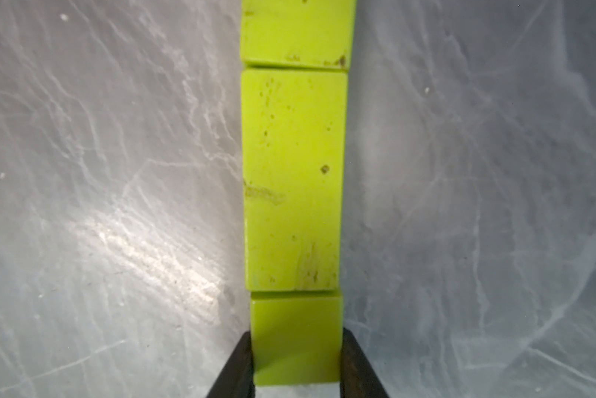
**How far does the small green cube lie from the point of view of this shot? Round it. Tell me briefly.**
Its depth is about 8 cm.

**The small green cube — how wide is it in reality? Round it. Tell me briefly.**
Roughly 3 cm.

